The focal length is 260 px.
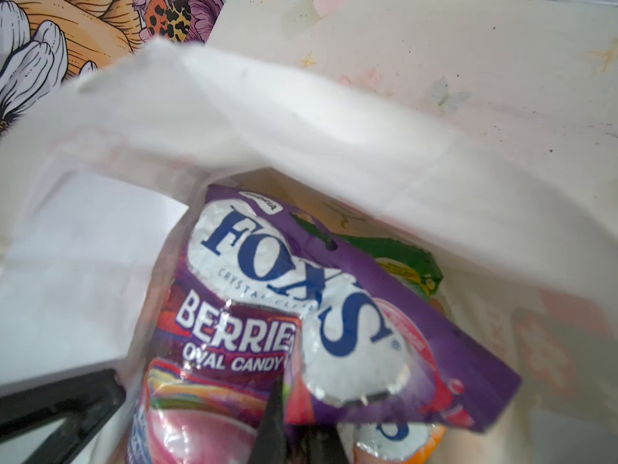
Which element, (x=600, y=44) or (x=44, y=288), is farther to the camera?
(x=600, y=44)

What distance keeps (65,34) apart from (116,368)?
17.57 inches

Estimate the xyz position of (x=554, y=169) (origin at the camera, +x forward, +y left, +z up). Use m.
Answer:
(0.278, -0.246, 0.058)

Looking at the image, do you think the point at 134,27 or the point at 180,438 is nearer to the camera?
the point at 180,438

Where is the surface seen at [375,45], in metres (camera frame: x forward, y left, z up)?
(0.364, -0.087, 0.231)

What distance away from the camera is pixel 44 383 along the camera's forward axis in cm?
7.5

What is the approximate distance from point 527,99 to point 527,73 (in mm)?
29

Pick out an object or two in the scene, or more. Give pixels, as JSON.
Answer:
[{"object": "green packet", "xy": [395, 256]}]

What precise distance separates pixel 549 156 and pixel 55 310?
394mm

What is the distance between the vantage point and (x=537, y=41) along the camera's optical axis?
1.013 feet

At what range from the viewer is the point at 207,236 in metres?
0.089

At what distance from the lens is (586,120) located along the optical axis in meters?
0.280

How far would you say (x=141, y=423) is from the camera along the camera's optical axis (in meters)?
0.082

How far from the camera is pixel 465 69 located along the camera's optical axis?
0.324 metres

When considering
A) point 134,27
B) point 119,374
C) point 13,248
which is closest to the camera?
point 13,248

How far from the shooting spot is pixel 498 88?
30.9 centimetres

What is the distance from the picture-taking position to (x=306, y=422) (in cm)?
6.6

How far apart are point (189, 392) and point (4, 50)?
44.7 cm
